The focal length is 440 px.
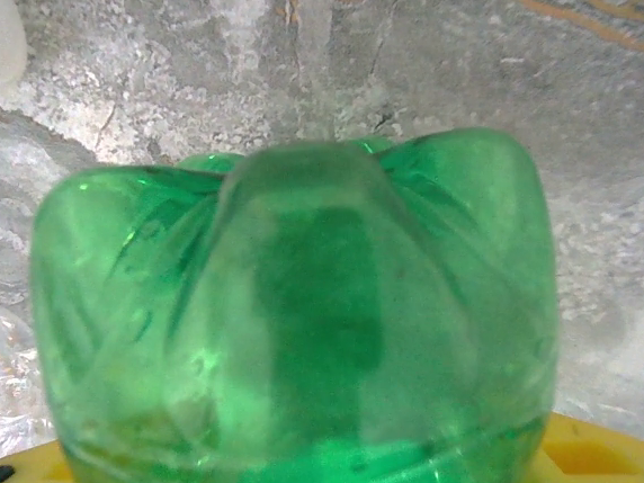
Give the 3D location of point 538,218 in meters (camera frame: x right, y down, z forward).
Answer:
(0.045, -0.005, 0.089)

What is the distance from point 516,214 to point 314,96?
1.89 inches

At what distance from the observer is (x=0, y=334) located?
0.373ft

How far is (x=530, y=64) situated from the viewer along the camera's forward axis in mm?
84

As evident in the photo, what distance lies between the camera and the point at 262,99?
9.3cm

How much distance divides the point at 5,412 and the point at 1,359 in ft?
0.051

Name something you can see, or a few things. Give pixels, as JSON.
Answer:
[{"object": "green bottle", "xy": [301, 342]}]

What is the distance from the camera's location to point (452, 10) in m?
0.084

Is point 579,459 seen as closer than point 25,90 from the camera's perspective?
Yes

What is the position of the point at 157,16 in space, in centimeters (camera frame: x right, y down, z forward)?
(-3.4, -4.6, 9.2)

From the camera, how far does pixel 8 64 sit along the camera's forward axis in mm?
83

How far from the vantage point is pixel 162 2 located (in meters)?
0.091

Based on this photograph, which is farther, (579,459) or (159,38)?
(159,38)

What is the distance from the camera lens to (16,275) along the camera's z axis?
0.110 m

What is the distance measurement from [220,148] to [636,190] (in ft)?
0.283

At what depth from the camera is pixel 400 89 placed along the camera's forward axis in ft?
0.289

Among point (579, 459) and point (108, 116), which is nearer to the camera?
point (579, 459)
